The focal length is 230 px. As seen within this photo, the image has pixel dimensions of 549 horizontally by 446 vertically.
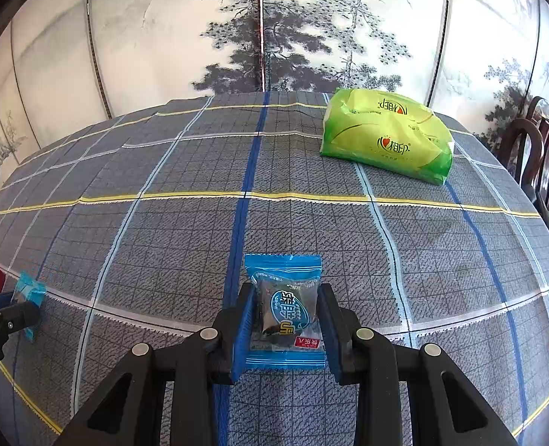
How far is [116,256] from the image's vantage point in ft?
0.483

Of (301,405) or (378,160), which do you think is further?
(378,160)

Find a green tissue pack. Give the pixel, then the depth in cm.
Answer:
(389, 138), 17.9 cm

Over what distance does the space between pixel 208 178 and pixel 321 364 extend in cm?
17.4

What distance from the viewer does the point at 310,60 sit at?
44.3 centimetres

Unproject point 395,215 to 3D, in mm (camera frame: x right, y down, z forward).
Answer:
(96, -7, 167)

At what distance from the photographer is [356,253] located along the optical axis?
0.472 feet

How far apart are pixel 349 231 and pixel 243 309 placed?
9.8 cm

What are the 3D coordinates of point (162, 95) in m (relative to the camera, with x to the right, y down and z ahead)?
(-0.308, -0.349, 0.505)

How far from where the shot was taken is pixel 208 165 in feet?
0.714

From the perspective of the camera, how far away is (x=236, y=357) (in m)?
0.069

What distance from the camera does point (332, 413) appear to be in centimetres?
8.1

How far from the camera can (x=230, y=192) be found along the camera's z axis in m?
0.188

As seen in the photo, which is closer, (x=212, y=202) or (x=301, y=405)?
(x=301, y=405)

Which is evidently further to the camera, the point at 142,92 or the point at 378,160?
the point at 142,92

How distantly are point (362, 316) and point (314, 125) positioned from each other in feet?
0.774

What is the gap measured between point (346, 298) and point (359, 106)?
17.1 cm

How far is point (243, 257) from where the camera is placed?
0.477 ft
